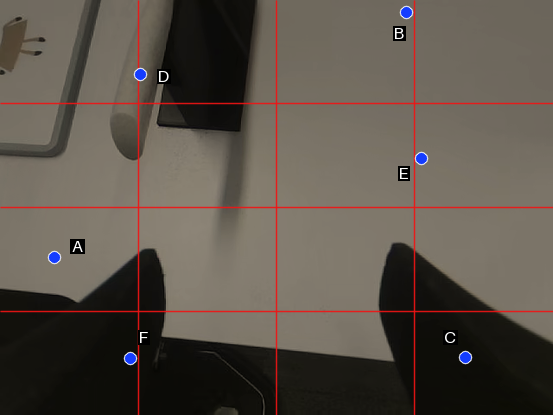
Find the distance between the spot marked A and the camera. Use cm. 36.9 centimetres
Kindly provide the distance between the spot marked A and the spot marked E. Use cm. 33.3 centimetres
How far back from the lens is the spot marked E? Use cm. 38.2 centimetres
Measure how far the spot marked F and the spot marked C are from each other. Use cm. 6.7 centimetres
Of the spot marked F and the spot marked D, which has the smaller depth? the spot marked F
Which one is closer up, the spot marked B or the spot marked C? the spot marked C
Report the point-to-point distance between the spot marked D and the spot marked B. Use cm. 29.4 centimetres
